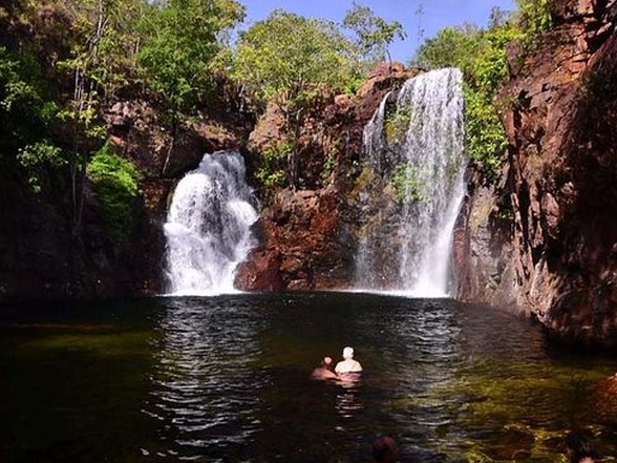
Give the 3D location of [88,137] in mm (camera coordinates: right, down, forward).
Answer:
(-13497, -5798, 38104)

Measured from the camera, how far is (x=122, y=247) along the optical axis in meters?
38.7

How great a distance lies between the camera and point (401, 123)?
44.1 metres

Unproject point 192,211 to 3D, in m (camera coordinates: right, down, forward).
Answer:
(-8.17, -1.40, 43.78)

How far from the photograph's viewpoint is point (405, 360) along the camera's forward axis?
17299mm

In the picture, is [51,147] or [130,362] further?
[51,147]

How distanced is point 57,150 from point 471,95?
24.5 m

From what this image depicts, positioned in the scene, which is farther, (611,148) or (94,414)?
(611,148)

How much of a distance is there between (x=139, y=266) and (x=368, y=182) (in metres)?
17.1

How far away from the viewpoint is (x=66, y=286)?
3349 cm

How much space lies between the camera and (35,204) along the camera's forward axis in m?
33.2

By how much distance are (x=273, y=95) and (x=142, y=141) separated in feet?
34.1

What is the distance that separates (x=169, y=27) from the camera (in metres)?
47.0

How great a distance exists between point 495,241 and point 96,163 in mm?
24818

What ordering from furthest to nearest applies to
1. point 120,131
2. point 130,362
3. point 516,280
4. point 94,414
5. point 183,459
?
point 120,131, point 516,280, point 130,362, point 94,414, point 183,459

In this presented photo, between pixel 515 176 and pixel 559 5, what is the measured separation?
276 inches

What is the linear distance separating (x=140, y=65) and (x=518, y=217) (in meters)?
31.9

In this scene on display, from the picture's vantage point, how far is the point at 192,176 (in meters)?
45.2

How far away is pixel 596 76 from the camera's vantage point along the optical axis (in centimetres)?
1796

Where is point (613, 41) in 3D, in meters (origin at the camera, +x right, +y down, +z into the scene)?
(9.20, -5.73, 18.82)

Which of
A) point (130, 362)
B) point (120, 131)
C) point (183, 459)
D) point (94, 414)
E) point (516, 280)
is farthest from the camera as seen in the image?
point (120, 131)

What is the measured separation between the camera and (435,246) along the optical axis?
40.1 meters

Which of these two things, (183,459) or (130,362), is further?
(130,362)
